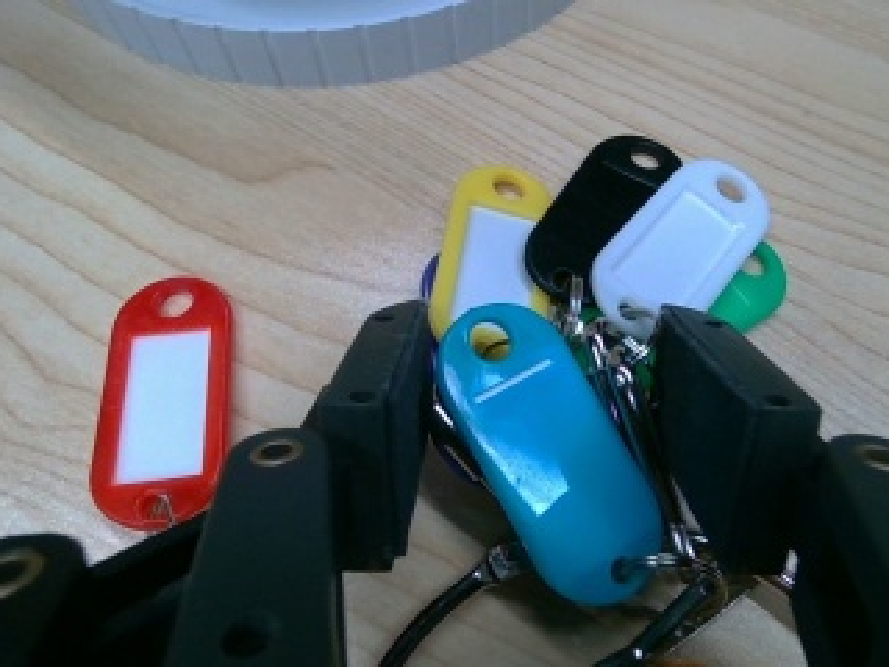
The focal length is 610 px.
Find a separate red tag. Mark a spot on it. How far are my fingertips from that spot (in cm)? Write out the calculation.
Where the fingertips would meet: pixel (541, 368), depth ≈ 11.2 cm
Separate red tag: pixel (165, 398), depth ≈ 10.5 cm
Forward = object depth - fingertip depth = 10.5 - 11.2 = -0.7 cm
Right of the fingertips ≈ -6.6 cm
Down from the fingertips ≈ 0.5 cm
Straight-line distance = √(forward² + right² + down²) = √((-0.7)² + (-6.6)² + 0.5²) = 6.7 cm
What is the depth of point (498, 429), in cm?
9.2
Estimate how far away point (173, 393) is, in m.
0.106
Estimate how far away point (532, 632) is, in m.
0.096
